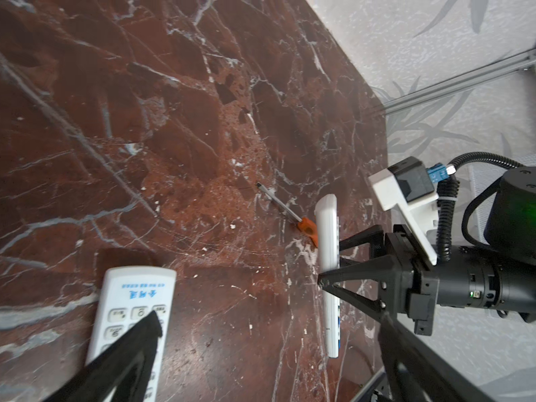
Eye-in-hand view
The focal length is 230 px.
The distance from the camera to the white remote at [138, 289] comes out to 0.17m.
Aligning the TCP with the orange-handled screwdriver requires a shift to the right.
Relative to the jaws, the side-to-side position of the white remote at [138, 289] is 0.09m to the left.
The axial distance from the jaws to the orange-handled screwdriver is 0.23m.
